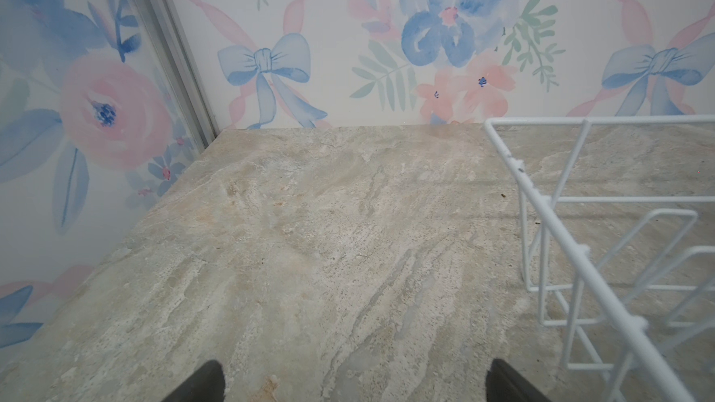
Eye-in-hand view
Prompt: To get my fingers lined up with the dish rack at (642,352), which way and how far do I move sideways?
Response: Approximately 7.3 centimetres right.

